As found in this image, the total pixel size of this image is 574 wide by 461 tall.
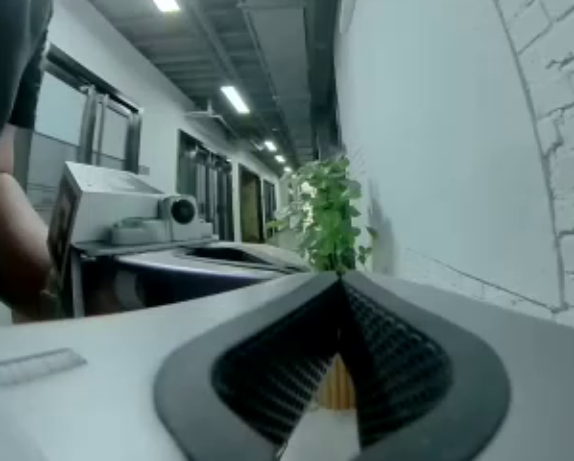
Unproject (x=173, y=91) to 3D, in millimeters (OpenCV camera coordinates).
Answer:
(-1729, -1901, 3865)

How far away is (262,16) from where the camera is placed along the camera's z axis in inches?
94.07

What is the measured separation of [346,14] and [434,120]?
1.578 m

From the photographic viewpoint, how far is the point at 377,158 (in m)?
1.510

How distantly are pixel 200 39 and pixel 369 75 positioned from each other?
2.435m

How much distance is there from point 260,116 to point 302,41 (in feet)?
6.561

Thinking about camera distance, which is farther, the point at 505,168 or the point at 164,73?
the point at 164,73

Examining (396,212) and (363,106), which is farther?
(363,106)

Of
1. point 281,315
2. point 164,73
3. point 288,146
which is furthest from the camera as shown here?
point 288,146

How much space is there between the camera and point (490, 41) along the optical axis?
0.392 meters

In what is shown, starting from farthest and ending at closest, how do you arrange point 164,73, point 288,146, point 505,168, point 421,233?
point 288,146 → point 164,73 → point 421,233 → point 505,168

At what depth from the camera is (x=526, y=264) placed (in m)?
0.442

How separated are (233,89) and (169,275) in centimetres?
439.4

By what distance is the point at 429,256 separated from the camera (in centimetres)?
94.9

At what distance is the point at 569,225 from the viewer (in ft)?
1.048

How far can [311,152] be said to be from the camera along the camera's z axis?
424.6 centimetres

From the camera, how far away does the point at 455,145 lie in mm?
636

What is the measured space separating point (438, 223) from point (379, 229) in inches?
32.27

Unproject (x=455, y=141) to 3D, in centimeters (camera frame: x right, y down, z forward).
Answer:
(42.9, -21.0, 63.2)

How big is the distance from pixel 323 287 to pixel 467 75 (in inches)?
26.34

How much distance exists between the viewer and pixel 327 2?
212.0 centimetres

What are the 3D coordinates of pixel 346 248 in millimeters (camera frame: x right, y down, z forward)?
(314, 105, 1580)

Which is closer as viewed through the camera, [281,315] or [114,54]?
[281,315]
